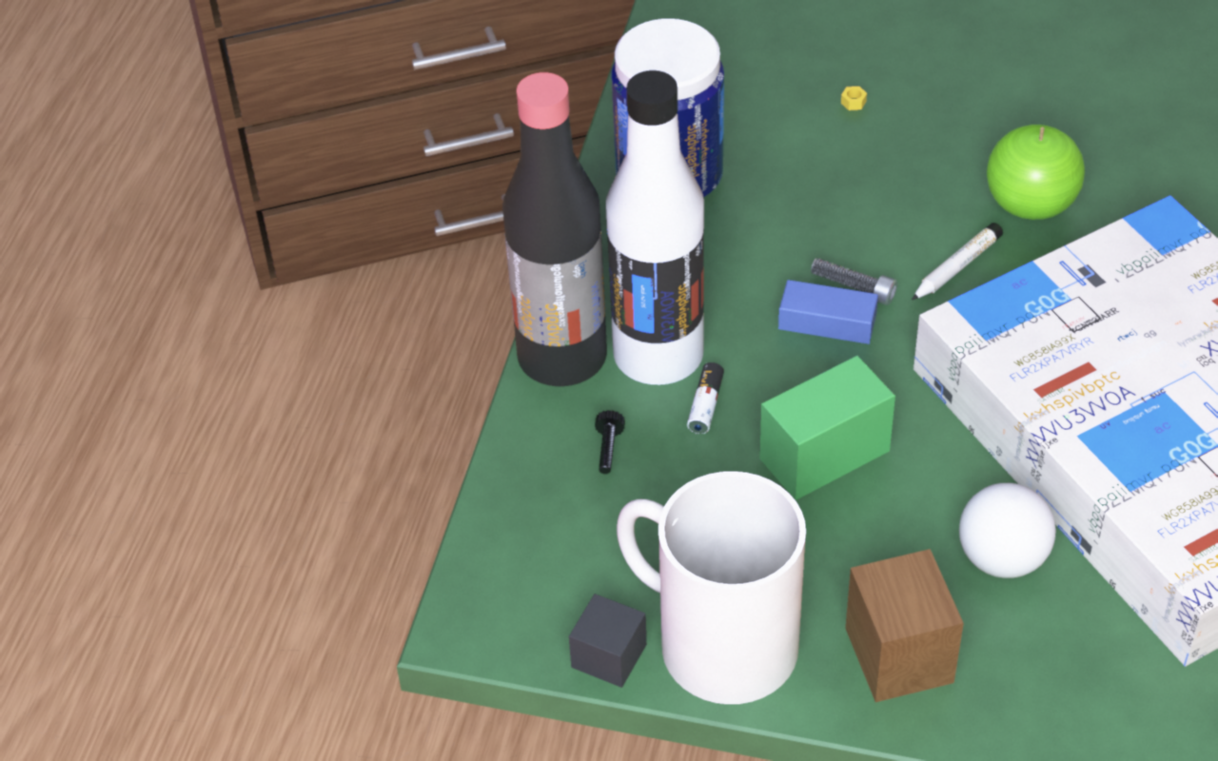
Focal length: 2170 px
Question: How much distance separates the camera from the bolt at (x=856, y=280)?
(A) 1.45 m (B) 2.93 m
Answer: A

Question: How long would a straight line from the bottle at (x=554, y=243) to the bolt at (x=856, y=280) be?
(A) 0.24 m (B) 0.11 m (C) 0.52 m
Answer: A

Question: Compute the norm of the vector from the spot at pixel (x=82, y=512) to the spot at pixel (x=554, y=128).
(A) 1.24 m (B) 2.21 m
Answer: A

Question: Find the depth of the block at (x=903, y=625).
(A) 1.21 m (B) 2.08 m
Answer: A

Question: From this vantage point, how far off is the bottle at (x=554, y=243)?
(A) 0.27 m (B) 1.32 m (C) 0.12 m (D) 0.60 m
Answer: B

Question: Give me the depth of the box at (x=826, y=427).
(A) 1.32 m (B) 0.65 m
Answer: A

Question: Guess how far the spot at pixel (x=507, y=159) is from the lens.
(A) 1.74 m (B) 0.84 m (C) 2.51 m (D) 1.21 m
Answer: C

